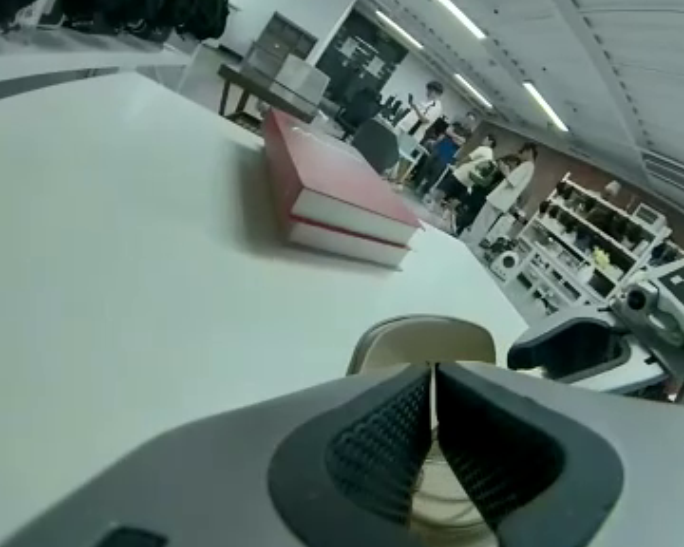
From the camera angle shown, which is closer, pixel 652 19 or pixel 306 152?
pixel 306 152

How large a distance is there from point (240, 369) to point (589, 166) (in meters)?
5.118

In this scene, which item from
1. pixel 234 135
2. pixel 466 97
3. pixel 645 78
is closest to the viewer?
pixel 234 135

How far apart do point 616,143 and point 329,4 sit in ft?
16.172

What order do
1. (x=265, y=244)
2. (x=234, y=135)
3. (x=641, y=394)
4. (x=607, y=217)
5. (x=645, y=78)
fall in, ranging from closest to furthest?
(x=641, y=394)
(x=265, y=244)
(x=234, y=135)
(x=645, y=78)
(x=607, y=217)

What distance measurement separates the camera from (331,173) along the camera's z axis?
12.28 inches

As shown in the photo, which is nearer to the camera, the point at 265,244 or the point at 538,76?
the point at 265,244

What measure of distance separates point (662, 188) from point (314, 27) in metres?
5.775

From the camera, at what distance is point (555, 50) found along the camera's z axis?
210.8cm

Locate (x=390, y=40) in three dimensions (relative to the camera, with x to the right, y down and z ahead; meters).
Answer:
(0.590, -3.867, 3.814)

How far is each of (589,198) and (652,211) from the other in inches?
36.41

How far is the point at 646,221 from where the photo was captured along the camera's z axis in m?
2.320

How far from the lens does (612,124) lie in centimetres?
242.1

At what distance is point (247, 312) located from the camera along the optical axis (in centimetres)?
21.6

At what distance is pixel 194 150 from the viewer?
33.7 cm

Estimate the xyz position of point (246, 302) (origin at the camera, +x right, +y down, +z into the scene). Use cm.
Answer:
(-7.2, 2.3, 22.2)

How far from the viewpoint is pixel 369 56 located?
13.122 ft

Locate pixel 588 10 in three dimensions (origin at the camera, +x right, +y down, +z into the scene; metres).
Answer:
(2.036, -2.332, 1.238)

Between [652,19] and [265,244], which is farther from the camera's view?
[652,19]

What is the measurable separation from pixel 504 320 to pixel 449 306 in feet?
0.477

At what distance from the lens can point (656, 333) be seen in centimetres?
13.9

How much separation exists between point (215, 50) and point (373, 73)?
2.594 meters

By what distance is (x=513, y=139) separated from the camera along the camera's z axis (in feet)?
11.773
